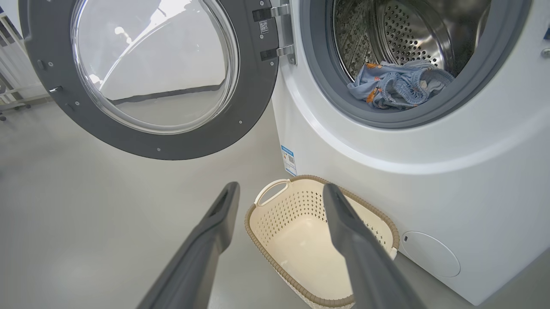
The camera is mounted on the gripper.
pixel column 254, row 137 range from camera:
93.4 cm
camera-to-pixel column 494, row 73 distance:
20.3 cm
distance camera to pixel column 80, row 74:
34.6 cm
